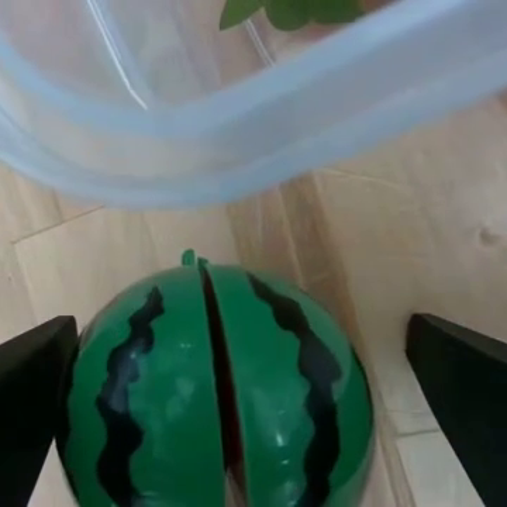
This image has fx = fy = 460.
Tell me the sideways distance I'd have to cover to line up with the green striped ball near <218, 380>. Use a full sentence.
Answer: The side offset from the fingertips to the green striped ball near <218, 380> works out to 0.7 centimetres left.
